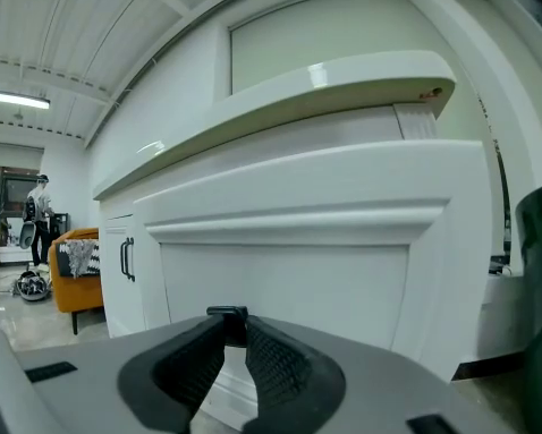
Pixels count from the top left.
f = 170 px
the spot at pixel 205,333 observed depth: 3.0 inches
small black handle in view: 1
